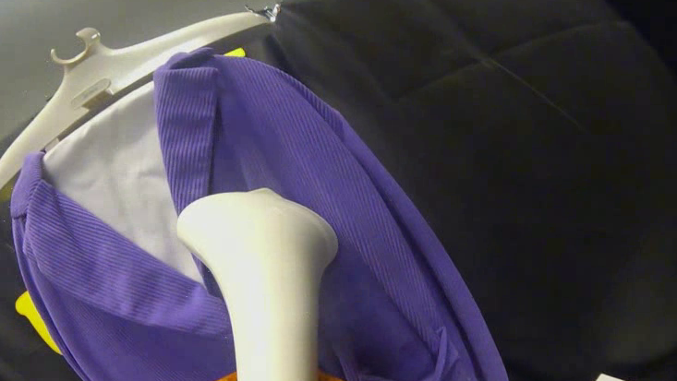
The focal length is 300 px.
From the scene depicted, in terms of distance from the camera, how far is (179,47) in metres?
0.23

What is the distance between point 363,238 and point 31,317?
0.96 m

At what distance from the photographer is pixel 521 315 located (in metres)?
0.60

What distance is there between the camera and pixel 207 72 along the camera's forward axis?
193mm

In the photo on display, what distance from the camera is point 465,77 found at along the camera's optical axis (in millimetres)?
572

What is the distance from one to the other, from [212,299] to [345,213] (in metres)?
0.11

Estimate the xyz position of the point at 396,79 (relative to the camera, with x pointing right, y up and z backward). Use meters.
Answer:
(0.165, 0.340, -0.751)

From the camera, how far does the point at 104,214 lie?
0.18 metres

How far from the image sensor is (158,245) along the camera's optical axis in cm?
18.4

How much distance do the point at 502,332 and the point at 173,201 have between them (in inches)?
33.06

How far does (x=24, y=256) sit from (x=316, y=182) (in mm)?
252

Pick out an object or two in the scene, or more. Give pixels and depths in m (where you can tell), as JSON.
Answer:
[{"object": "pale plastic hanger", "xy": [109, 84]}, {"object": "cream-white garment steamer", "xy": [266, 332], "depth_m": 0.094}]

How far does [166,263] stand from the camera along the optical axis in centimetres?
18.1

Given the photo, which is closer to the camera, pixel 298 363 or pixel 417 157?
pixel 298 363

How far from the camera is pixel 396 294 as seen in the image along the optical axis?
19.0 centimetres

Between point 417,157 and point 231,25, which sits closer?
point 231,25

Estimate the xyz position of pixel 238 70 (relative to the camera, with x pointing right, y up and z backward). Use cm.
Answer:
(-6.7, 10.6, -20.2)

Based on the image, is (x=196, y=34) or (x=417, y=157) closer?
(x=196, y=34)
